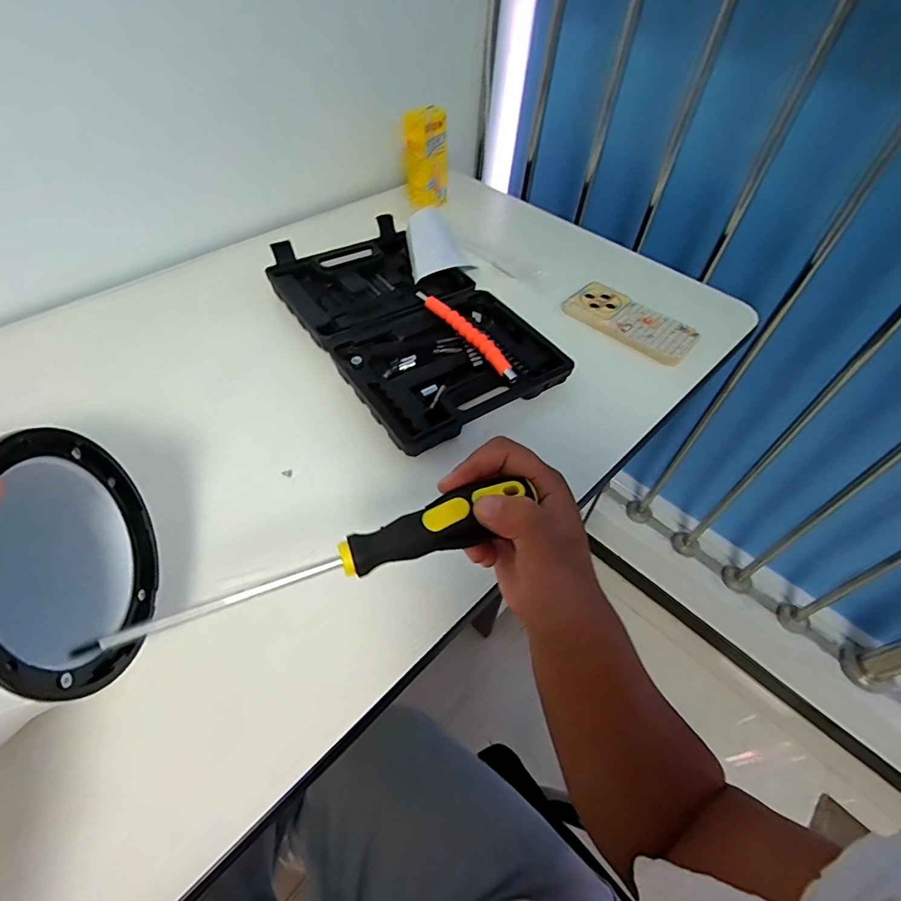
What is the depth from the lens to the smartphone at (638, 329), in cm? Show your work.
Edge pixels: (573, 294), (689, 352)
Real size across the line of sight ≈ 15.8 cm
Size in pixels = √((689 − 573)² + (352 − 294)²) = 130 px
Focal length ≈ 470 px
Depth = focal length × real size / size in pixels = 470 × 15.8 / 130 = 57.1 cm
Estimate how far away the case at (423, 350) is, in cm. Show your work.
Edge pixels: (284, 240), (444, 442)
Real size across the line of sight ≈ 29.9 cm
Size in pixels = √((444 − 284)² + (442 − 240)²) = 258 px
Depth = focal length × real size / size in pixels = 470 × 29.9 / 258 = 54.5 cm
